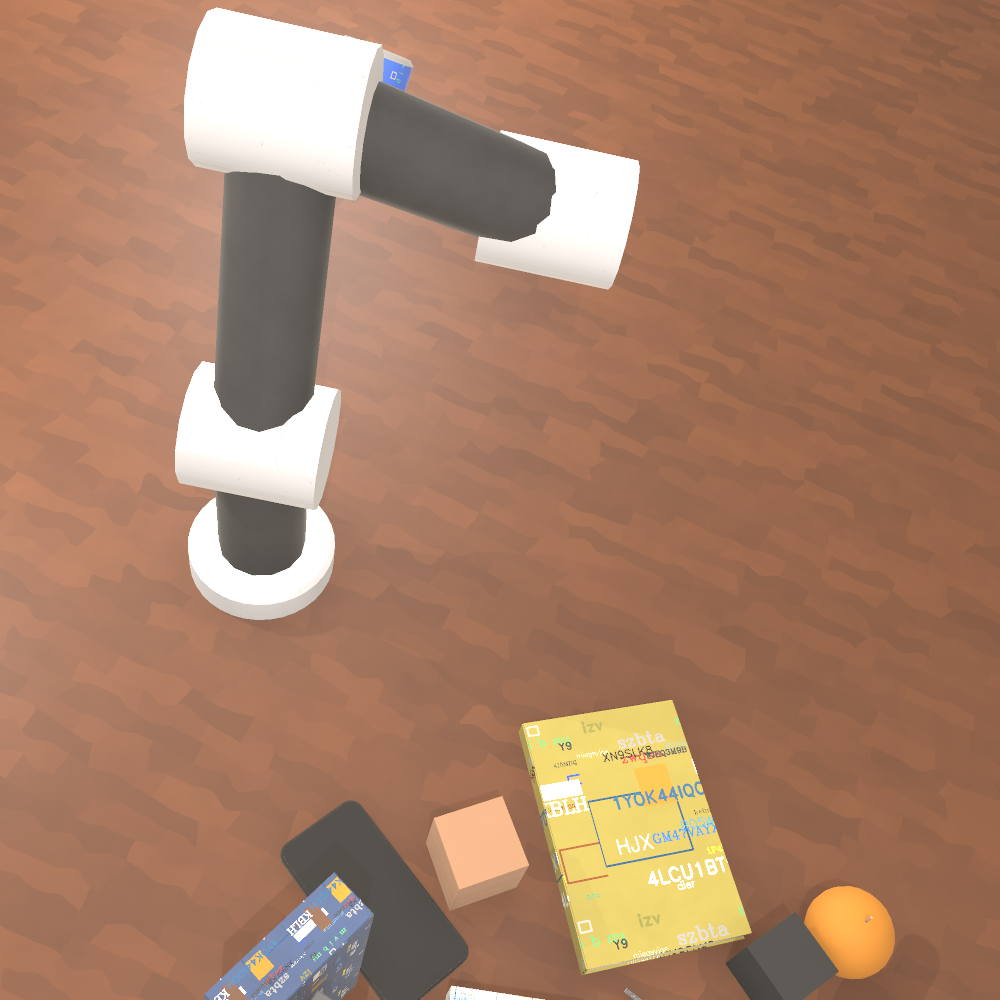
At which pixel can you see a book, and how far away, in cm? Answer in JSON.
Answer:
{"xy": [630, 836], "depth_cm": 93.5}

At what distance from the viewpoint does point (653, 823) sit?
0.944m

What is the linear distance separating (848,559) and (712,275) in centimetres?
40.6

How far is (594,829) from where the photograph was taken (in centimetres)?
93.3

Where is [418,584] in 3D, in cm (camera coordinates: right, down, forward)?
(-7.6, 7.9, 106.0)

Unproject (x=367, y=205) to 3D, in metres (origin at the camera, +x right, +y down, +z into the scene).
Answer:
(-0.156, -0.347, 1.344)

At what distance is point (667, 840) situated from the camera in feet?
3.076

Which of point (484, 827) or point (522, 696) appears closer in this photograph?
point (484, 827)

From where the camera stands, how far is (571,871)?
0.910m

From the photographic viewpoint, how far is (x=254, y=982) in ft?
2.184

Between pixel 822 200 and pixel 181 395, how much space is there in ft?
2.846

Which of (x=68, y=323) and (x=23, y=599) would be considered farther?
(x=68, y=323)

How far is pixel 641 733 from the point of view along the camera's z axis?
98.9 centimetres

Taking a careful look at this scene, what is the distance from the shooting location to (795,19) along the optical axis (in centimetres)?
173.7

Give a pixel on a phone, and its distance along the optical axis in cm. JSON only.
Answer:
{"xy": [391, 891], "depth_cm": 88.8}

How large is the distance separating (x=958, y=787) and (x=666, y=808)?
0.285m

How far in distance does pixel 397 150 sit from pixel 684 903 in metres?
0.613

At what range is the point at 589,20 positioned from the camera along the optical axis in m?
1.644

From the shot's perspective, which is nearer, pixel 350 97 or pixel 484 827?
pixel 350 97
